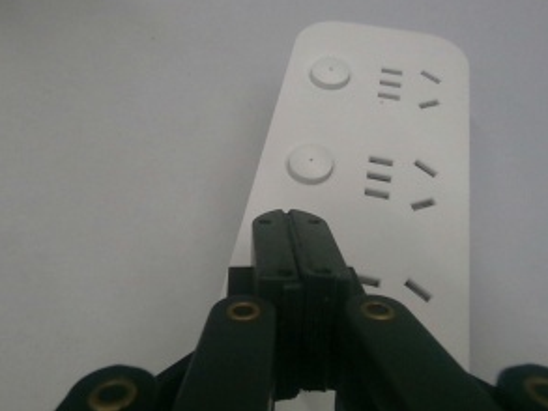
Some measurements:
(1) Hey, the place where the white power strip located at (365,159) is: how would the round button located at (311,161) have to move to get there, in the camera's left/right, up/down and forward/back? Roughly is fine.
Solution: Right: 2 centimeters, up: 0 centimeters, forward: 0 centimeters.
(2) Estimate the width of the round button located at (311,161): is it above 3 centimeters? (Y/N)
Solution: N.
